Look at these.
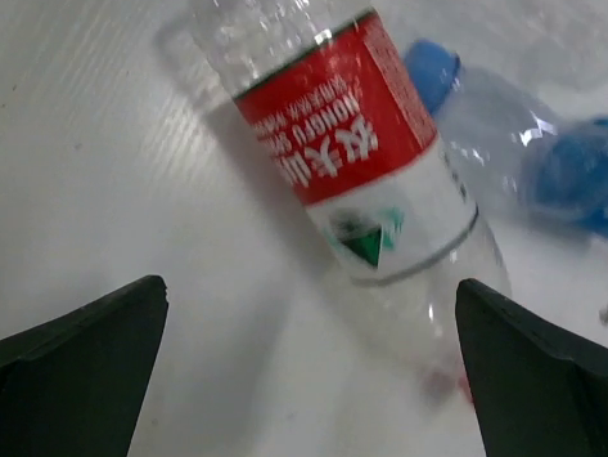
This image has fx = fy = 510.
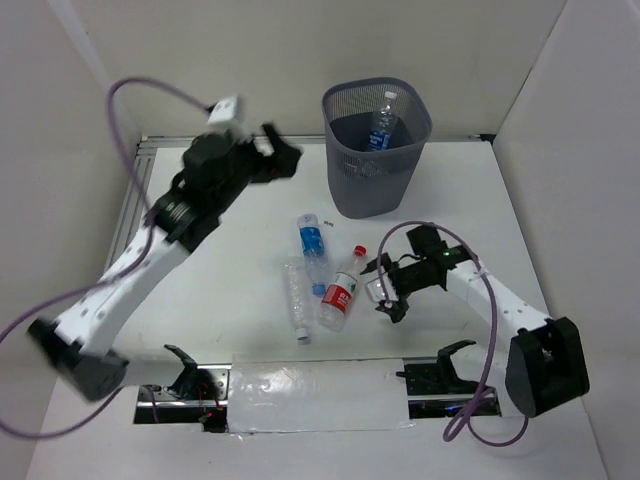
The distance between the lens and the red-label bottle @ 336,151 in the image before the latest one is 17.5 centimetres.
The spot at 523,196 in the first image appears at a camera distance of 27.9 centimetres.
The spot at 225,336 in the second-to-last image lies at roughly 22.3 centimetres from the camera.
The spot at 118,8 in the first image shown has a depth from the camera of 19.5 centimetres.
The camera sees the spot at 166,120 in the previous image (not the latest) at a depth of 20.6 centimetres.
